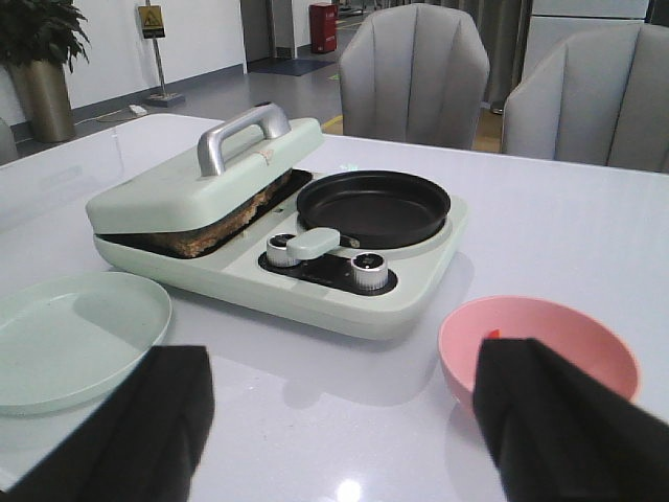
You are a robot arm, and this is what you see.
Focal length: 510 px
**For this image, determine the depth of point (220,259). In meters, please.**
0.480

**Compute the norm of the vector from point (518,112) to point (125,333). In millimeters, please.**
1021

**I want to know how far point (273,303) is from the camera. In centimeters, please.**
45.3

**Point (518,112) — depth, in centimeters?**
119.3

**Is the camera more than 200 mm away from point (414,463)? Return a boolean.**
true

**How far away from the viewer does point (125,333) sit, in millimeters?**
475

